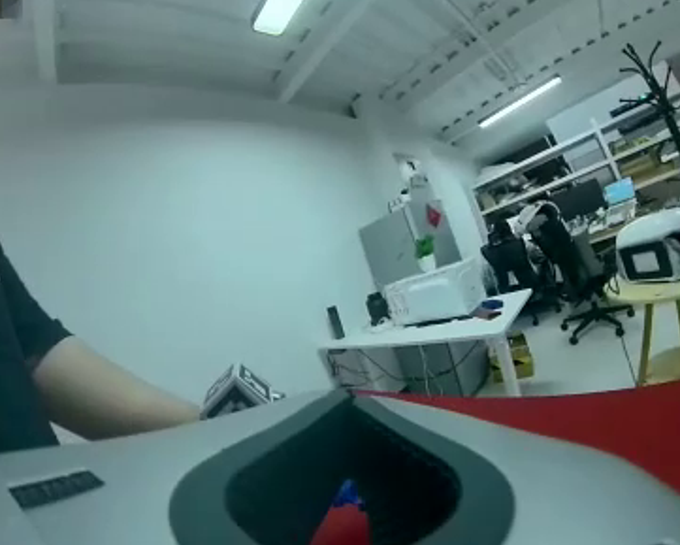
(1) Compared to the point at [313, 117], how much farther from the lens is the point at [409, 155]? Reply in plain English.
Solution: Estimated 0.38 meters.
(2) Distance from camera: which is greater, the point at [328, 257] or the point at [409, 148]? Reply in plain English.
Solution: The point at [409, 148], I'd say.
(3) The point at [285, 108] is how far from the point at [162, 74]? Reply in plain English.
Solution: Close to 1.03 meters.
